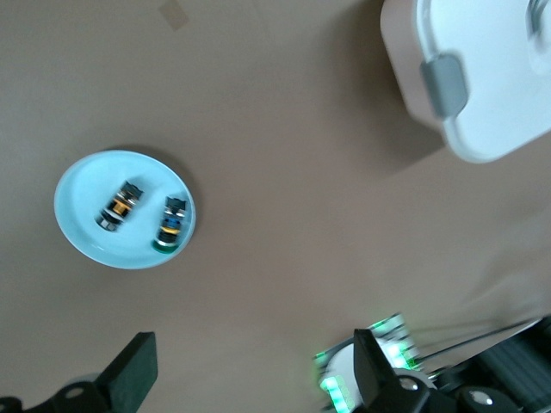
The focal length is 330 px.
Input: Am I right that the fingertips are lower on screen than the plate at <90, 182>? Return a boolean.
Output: True.
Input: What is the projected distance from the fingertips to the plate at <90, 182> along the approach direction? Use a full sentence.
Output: The along-axis distance from the fingertips to the plate at <90, 182> works out to 31.0 centimeters.
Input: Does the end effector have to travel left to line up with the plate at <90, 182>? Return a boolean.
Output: true
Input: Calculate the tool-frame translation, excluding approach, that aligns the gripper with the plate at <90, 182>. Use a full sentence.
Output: It's 25.4 centimeters to the left and 7.4 centimeters up in the gripper's frame.
